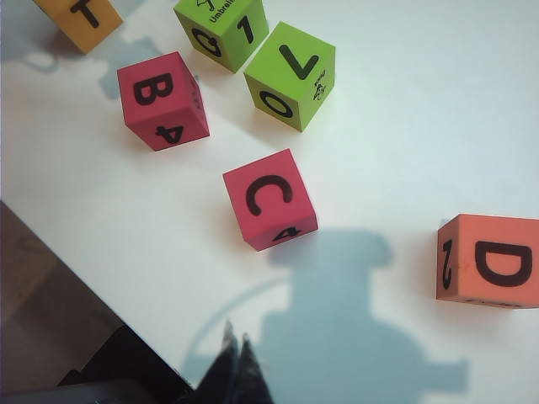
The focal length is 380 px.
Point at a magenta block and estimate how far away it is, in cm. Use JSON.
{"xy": [162, 100], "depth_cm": 28.8}
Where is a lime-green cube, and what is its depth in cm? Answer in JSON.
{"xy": [290, 73], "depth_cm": 27.8}
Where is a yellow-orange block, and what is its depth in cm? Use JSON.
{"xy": [87, 21], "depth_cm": 35.2}
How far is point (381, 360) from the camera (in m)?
0.264
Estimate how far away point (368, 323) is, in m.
0.272
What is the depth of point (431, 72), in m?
0.318
